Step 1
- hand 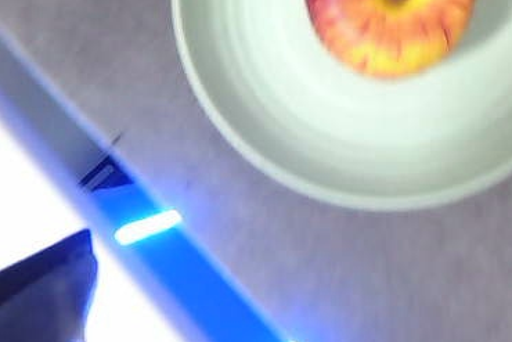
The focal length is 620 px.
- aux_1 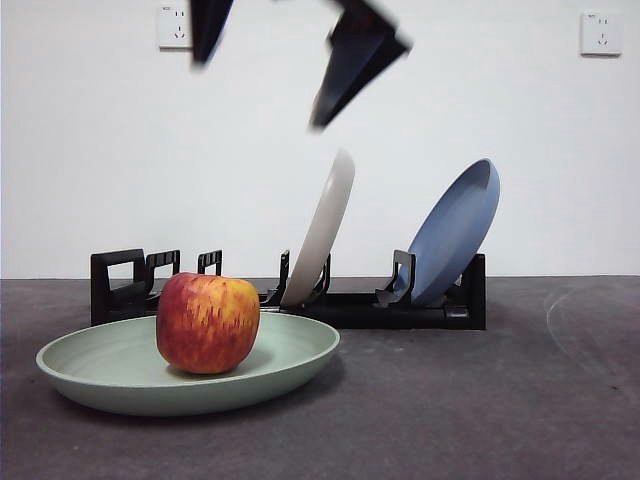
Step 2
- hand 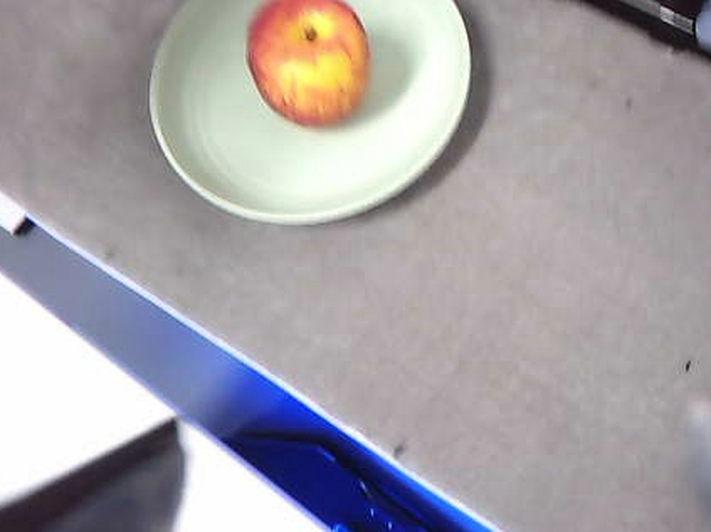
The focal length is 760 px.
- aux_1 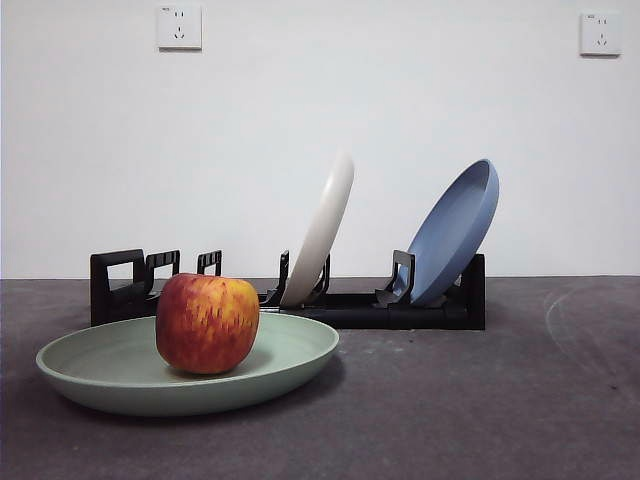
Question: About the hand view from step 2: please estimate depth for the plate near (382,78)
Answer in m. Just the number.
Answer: 0.485

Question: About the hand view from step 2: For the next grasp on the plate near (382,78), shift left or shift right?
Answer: left

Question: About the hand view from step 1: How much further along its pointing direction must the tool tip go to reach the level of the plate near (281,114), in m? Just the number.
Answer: 0.179

